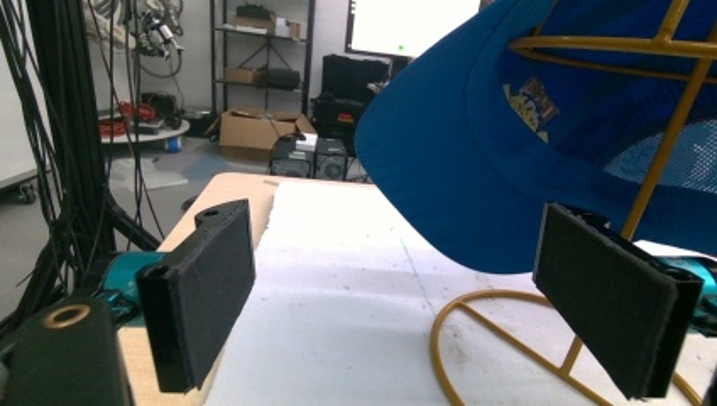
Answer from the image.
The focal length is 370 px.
Could you check if the spot at (393, 26) is closer to the camera than 2 m? Yes.
How far is the spot at (491, 151) from me, looking through this camera? [m] Tell me briefly. Looks like 0.22 m.
Please report the distance between the lens and the spot at (362, 92). [m] Tell me briefly. Roughly 2.94 m from the viewpoint.
How far does the spot at (0, 246) lie from the point of view of this shot? [m] Tell me briefly. Approximately 1.45 m.
